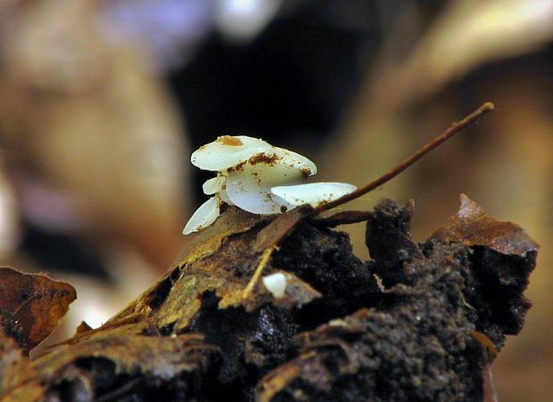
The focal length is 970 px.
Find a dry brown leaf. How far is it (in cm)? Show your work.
Location: (221, 269)
Edges: (112, 321), (310, 210)
Size in pixels = √((310 - 112)² + (321 - 210)²) = 227 px
True size ≈ 2.4 cm
Distance = focal length × true size / size in pixels = 970 × 2.4 / 227 = 10.3 cm
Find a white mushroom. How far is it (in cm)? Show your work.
Location: (256, 178)
Edges: (192, 162), (354, 187)
Size in pixels = √((354 - 192)² + (187 - 162)²) = 164 px
True size ≈ 1.8 cm
Distance = focal length × true size / size in pixels = 970 × 1.8 / 164 = 10.6 cm
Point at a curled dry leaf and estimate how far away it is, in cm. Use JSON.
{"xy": [484, 231], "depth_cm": 10.5}
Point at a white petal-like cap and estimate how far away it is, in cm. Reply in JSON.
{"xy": [261, 184], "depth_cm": 10.9}
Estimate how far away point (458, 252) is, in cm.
10.2
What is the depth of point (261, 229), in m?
0.105
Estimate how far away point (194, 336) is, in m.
0.094
